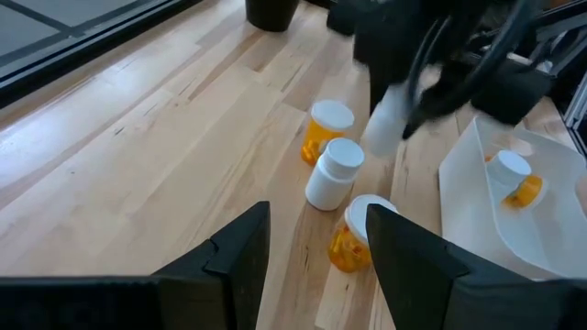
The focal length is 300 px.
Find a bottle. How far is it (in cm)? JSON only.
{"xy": [333, 177], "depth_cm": 27.4}
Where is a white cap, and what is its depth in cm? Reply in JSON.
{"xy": [333, 115], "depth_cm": 31.0}
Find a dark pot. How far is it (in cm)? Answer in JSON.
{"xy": [270, 15], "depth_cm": 51.5}
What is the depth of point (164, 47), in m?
0.43
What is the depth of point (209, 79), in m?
0.41
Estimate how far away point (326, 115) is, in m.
0.31
